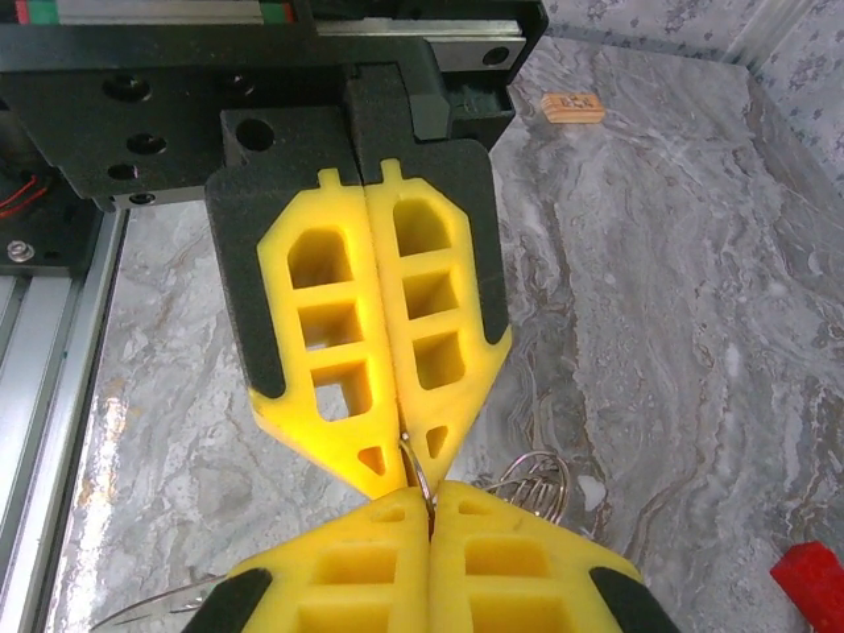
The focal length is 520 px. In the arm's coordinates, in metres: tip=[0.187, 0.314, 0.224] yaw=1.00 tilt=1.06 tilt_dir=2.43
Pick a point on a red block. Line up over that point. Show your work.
Red block: at (810, 574)
Where the gripper would land: (330, 612)
Error right in the image ≈ 0.278 m
Error up in the image ≈ 0.020 m
Image right, in the arm's axes = (cos(yaw), sin(yaw)) = (cos(1.00), sin(1.00)) = (0.540, 0.841)
Image up, in the arm's axes = (-sin(yaw), cos(yaw)) = (-0.841, 0.540)
Move = error right × image right + error up × image up = 0.278 × (0.540, 0.841) + 0.020 × (-0.841, 0.540) = (0.133, 0.245) m
Target = tip + move = (0.187, 0.314) + (0.133, 0.245) = (0.320, 0.559) m
Distance to move = √(0.133² + 0.245²) = 0.279 m
Lined up already (within 0.02 m)? 0.279 ≥ 0.02, so no
